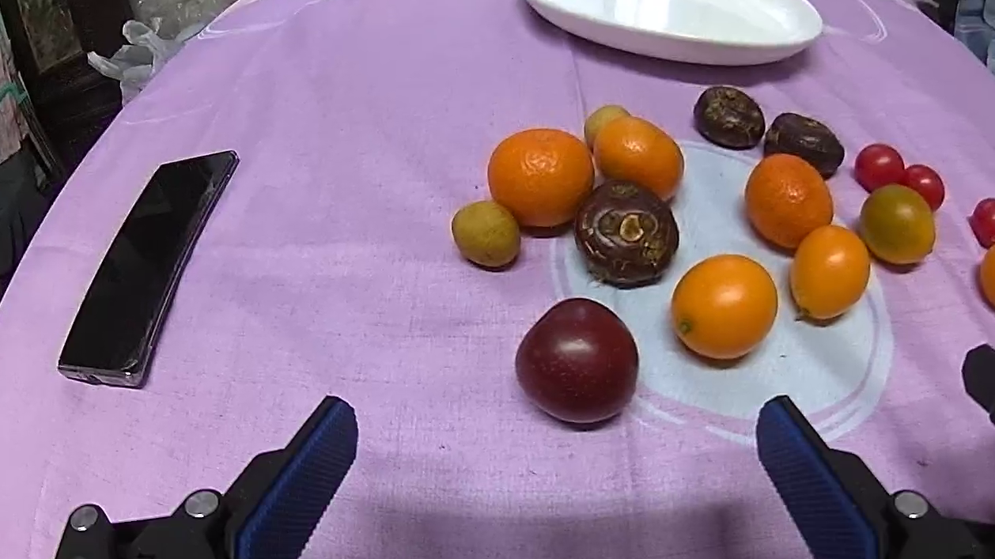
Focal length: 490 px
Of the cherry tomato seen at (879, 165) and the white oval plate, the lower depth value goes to the cherry tomato.
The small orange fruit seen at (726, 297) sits 15.6 centimetres from the camera.
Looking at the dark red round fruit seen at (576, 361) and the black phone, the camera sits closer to the dark red round fruit.
